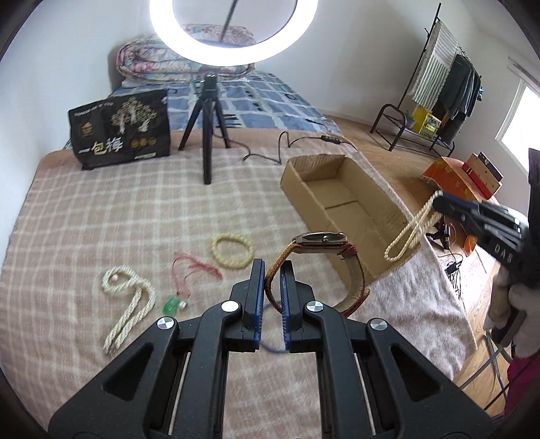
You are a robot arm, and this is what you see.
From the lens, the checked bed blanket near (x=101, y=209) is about 0.28 m away.
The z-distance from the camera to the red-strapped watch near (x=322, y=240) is 0.11 m.
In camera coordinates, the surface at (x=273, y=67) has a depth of 1.31 m.
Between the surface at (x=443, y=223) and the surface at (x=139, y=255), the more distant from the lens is the surface at (x=443, y=223).
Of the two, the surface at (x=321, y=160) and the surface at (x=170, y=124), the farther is the surface at (x=170, y=124).
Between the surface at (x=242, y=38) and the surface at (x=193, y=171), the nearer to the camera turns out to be the surface at (x=242, y=38).
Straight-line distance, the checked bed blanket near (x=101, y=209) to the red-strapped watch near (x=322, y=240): 0.36 m.
